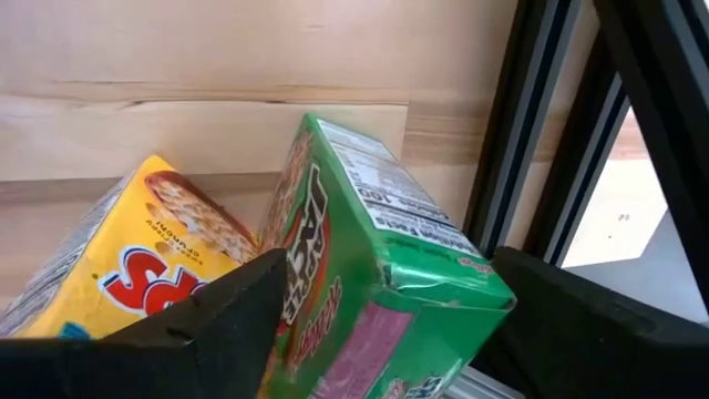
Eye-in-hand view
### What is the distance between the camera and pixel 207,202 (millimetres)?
179 millimetres

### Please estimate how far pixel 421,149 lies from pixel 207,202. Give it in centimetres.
11.7 centimetres

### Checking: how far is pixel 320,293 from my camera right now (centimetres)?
10.2 centimetres

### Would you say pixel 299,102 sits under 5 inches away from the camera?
no

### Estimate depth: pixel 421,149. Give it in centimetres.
20.2 centimetres

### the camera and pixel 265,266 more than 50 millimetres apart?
yes

